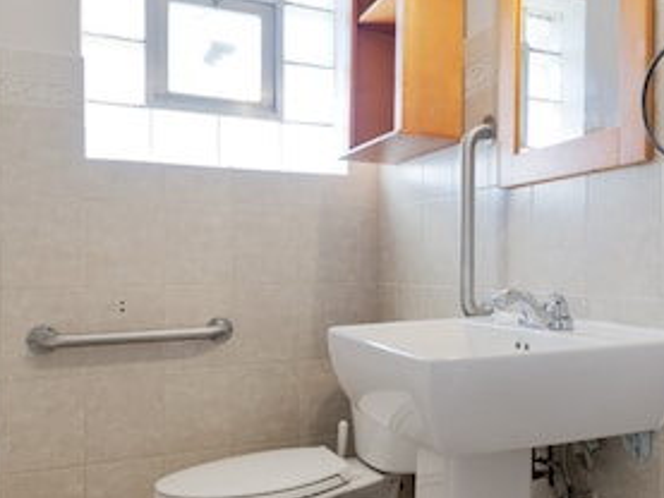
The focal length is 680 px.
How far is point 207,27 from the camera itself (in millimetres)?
2388

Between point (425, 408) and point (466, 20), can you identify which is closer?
point (425, 408)

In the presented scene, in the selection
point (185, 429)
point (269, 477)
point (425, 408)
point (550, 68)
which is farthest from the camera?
point (185, 429)

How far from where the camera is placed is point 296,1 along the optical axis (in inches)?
96.6

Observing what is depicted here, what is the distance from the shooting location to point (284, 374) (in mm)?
2211

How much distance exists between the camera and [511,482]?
3.74 ft

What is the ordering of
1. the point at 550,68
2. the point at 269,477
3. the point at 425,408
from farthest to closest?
the point at 269,477, the point at 550,68, the point at 425,408

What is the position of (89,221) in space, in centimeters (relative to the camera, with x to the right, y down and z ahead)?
(-64, -7, 209)

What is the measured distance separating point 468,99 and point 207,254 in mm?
921

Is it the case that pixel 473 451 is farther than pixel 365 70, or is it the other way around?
pixel 365 70

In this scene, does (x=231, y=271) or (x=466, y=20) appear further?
(x=231, y=271)

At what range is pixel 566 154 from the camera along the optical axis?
131cm

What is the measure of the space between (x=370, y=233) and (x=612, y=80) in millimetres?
1212

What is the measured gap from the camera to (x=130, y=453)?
6.83 feet

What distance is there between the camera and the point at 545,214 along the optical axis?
4.65 feet

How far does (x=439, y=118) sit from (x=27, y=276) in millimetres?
1183

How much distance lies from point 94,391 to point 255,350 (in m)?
0.45

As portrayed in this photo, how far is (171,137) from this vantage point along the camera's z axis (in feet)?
7.68

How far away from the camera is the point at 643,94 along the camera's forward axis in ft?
3.47

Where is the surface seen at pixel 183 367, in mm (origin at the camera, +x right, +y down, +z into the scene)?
(-416, 358, 2138)

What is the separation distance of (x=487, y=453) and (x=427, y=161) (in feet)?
3.72

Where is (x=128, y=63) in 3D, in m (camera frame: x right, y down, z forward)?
(-0.59, -0.56, 2.31)

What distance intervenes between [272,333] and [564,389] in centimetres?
135
